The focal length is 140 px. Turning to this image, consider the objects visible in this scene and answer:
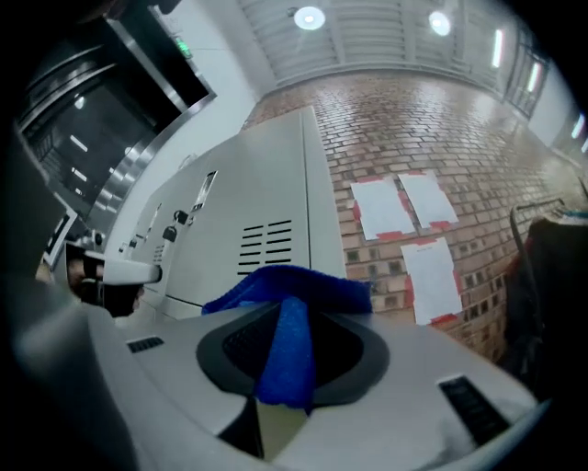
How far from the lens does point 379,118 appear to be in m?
0.790

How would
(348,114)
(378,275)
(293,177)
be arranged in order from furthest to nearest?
1. (348,114)
2. (378,275)
3. (293,177)

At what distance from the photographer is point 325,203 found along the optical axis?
14.6cm

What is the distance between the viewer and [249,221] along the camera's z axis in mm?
174

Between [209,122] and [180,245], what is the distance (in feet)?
5.064

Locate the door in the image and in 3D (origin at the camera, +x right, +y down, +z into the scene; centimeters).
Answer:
(267, 202), at (-3.5, -4.1, 17.6)

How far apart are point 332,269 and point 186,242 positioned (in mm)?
245

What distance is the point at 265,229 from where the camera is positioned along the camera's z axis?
160 mm

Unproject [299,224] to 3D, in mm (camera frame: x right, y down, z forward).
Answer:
(5, -10, 146)

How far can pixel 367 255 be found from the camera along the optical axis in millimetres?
481

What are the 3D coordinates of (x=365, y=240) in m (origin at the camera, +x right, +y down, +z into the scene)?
(0.271, 0.024, 0.504)

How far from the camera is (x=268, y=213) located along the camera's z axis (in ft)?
0.550

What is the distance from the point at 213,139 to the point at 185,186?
48.13 inches

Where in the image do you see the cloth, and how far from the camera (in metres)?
(291,292), 0.112 metres

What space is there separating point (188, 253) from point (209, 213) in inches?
2.94

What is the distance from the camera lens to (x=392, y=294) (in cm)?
39.5

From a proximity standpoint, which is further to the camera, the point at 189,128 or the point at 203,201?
the point at 189,128

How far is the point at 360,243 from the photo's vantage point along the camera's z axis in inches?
19.96

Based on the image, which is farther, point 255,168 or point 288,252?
point 255,168
